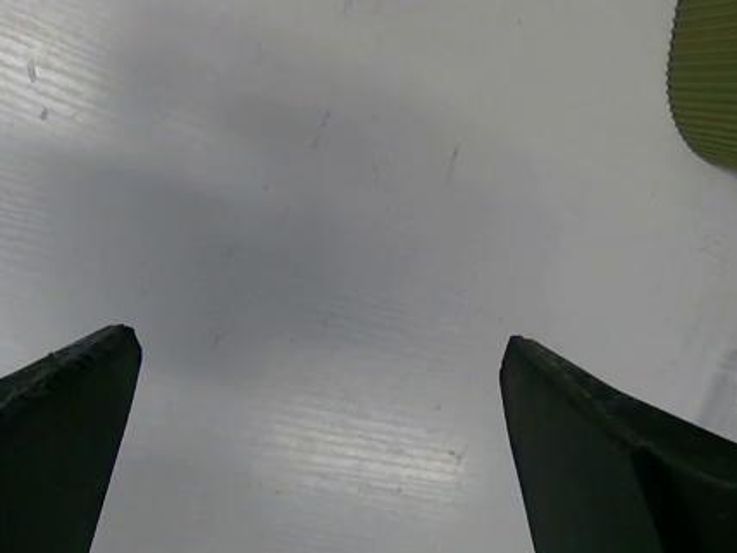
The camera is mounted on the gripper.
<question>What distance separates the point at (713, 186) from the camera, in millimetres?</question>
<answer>approximately 362 mm</answer>
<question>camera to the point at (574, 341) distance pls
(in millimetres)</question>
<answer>approximately 359 mm</answer>
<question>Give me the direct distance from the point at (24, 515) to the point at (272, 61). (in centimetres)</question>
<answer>approximately 21.3 cm</answer>
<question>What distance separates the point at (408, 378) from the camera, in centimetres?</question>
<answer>approximately 33.2 cm</answer>
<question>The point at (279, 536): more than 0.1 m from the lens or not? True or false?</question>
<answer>true</answer>
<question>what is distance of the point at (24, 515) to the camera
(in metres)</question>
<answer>approximately 0.097 m</answer>
